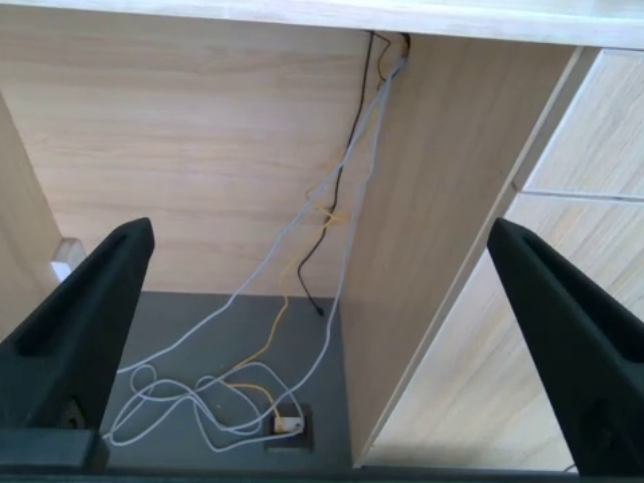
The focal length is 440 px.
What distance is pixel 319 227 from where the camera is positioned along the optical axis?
112.0 cm

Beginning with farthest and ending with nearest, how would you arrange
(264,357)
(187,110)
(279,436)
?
(264,357)
(279,436)
(187,110)

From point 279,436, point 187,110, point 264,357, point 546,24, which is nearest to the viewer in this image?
point 546,24

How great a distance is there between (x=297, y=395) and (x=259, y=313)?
0.250 metres

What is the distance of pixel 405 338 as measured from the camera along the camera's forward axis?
2.295 ft

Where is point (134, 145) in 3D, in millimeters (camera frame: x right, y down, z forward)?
(-396, -203, 945)

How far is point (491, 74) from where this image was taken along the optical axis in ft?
1.571

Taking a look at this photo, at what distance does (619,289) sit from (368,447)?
56.4cm

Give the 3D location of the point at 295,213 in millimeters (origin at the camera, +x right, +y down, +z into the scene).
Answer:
(-62, -65, 1086)

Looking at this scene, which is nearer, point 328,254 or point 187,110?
point 187,110

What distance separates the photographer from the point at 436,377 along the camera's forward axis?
659mm

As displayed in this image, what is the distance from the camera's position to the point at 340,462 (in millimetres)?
1036

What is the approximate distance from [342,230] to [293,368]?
37.5 centimetres

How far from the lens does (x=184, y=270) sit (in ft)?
3.984

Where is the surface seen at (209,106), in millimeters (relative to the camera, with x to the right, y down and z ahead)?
(-221, -267, 893)

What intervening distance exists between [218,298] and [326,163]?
527mm

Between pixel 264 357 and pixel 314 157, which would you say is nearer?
pixel 314 157

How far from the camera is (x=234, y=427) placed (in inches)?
41.38

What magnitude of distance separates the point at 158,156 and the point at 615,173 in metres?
0.832

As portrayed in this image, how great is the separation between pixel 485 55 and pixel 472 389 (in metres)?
0.458

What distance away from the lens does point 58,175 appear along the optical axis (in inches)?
38.92

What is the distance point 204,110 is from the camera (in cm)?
89.7
